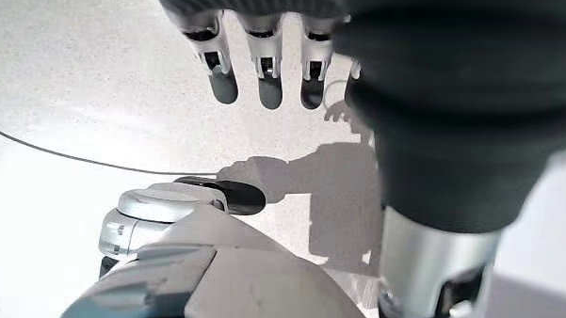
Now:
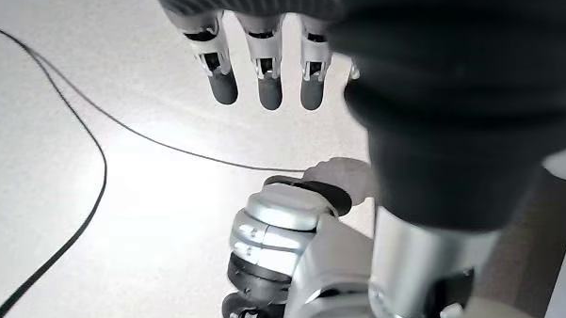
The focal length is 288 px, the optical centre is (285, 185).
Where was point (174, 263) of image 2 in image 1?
[73, 282]
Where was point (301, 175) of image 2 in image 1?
[215, 176]
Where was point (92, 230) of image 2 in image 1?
out of view
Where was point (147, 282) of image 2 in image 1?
[40, 307]
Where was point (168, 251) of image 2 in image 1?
[64, 269]
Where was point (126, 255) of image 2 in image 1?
[12, 278]
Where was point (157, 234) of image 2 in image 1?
[49, 251]
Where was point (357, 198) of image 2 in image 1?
[273, 196]
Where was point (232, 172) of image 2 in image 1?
[136, 176]
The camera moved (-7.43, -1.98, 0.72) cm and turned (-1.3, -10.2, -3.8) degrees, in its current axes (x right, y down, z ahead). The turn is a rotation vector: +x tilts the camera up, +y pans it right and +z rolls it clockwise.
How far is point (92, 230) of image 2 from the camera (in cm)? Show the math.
In image 1: out of view, so can't triangulate
Depth by eye ≈ 62.4 cm
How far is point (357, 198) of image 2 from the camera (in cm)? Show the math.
In image 1: (273, 196)
Lens distortion: small
Corrected for the turn = (273, 196) rotated by (1.3, 10.2, 3.8) degrees = (324, 190)
Parallax in x = 324 − 357 = -33 px
Pixels from centre = 324 − 285 = 39 px
Depth = (focal length × move right − pixels from centre × move ahead) / parallax = (288 × (-7.43) − 39 × 0.72) / (-33) = (-2139.84 − 28.08) / (-33) = -2167.92 / (-33) = 65.7 cm
